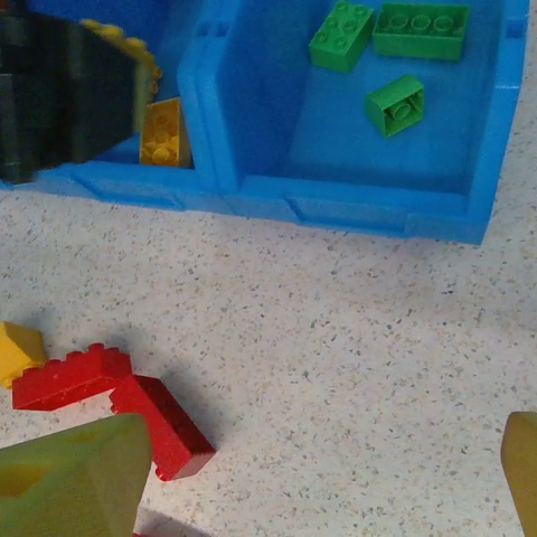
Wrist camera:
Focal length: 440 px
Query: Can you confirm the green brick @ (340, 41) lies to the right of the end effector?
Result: Yep
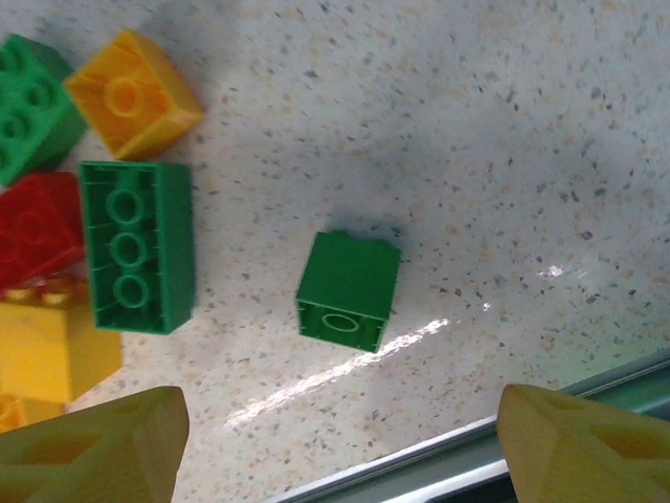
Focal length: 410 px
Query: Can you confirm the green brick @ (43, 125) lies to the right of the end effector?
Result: Nope
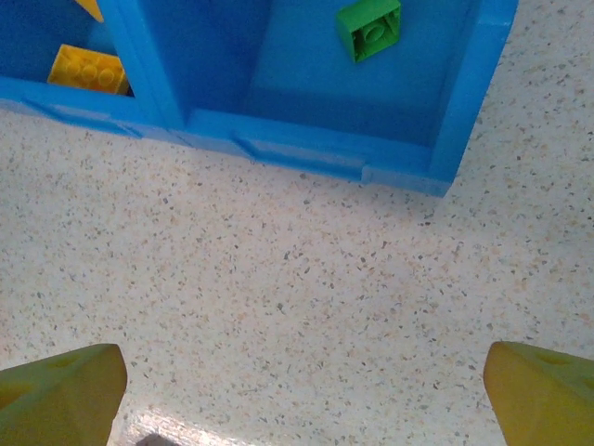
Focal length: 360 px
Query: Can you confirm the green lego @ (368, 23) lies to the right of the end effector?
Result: Yep
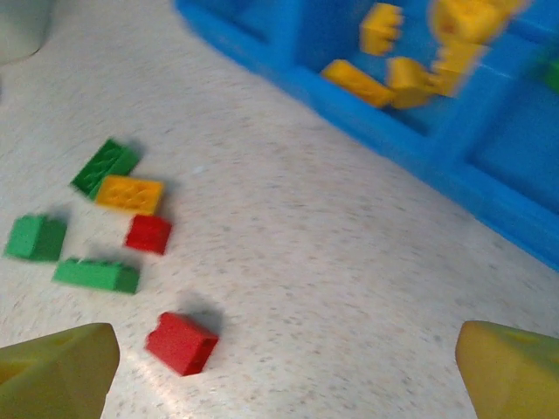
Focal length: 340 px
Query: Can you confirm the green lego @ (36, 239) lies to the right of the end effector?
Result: Nope
